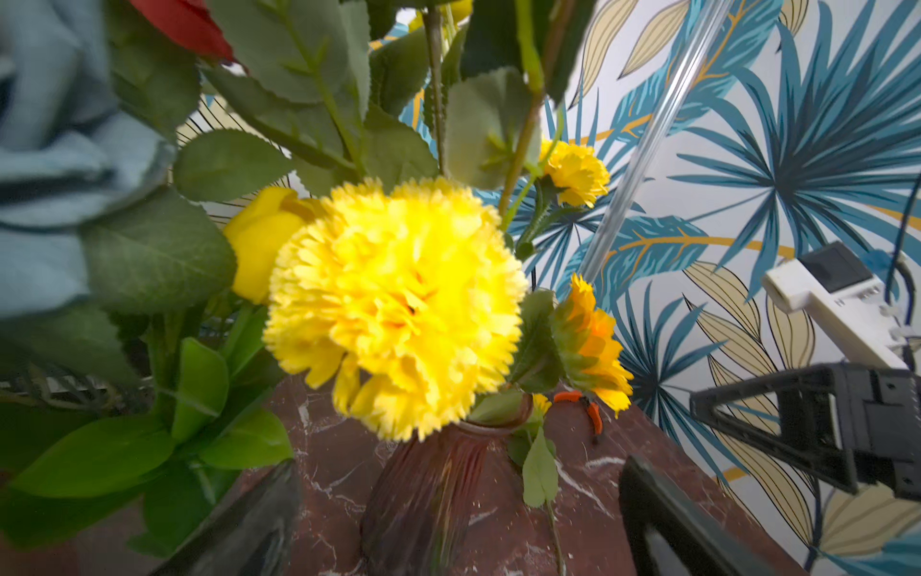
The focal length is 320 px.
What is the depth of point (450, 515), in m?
0.262
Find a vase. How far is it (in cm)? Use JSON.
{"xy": [428, 498], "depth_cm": 25.3}
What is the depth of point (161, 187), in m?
0.086
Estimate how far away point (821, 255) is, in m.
0.229
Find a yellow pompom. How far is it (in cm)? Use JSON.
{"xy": [398, 308], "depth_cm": 7.8}
